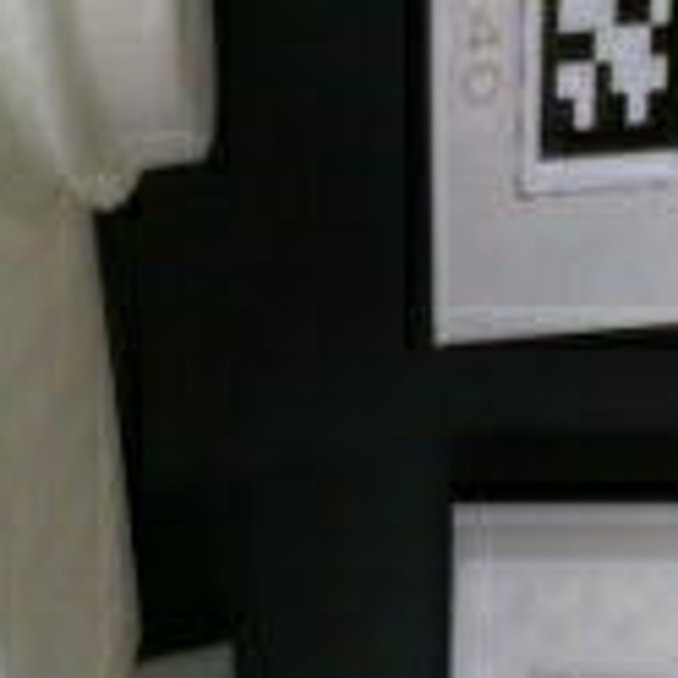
Q1. How far from the camera would you say the point at [516, 303] is?
A1. 12.3 cm.

Q2. Has the point at [210, 232] got more than 20 cm of space between it and the camera? True or false?
A2. False.

Q3. hey which is further back, the point at [598, 478] or the point at [429, 2]
A3. The point at [598, 478].

Q4. Along the viewing direction, how far away is the point at [385, 221]?
A4. 13.6 cm.

Q5. Estimate depth: the point at [243, 2].
A5. 13.1 cm.

Q6. how far the point at [210, 232] from the point at [505, 30]
A6. 4.9 cm.

Q7. distance camera the point at [505, 30]
A7. 11.7 cm.

